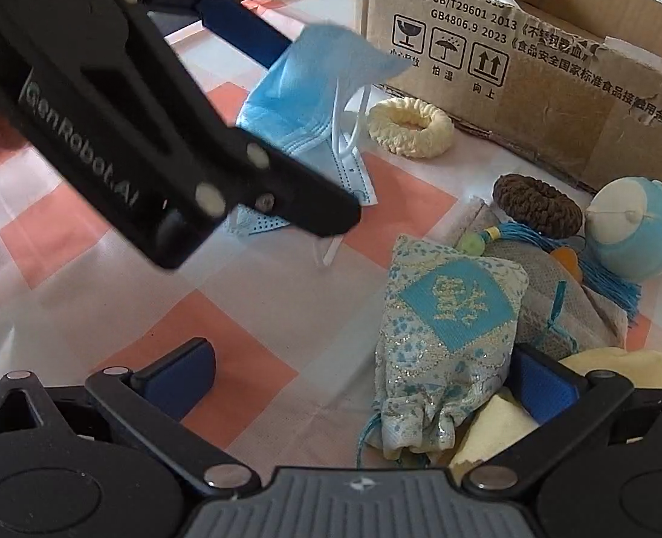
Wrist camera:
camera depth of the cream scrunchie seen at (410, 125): 23.3 cm
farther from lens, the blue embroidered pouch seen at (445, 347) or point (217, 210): the blue embroidered pouch seen at (445, 347)
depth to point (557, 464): 6.4 cm
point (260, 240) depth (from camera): 18.6 cm
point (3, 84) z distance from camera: 6.5 cm
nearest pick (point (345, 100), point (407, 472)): point (407, 472)
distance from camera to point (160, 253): 8.8 cm
